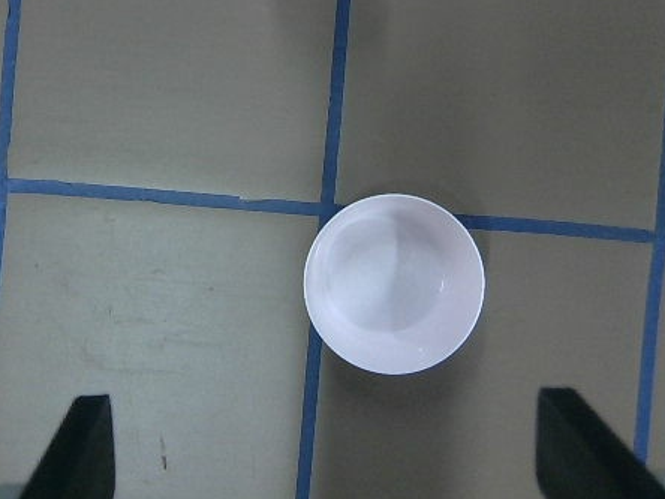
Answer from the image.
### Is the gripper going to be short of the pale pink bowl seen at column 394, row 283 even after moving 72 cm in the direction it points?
nope

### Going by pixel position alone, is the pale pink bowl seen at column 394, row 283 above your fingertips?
yep

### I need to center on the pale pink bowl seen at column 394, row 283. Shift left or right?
right

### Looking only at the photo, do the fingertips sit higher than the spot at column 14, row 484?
yep

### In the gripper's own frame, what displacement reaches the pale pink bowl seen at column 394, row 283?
7.9 cm right; 6.9 cm down; 33.1 cm forward

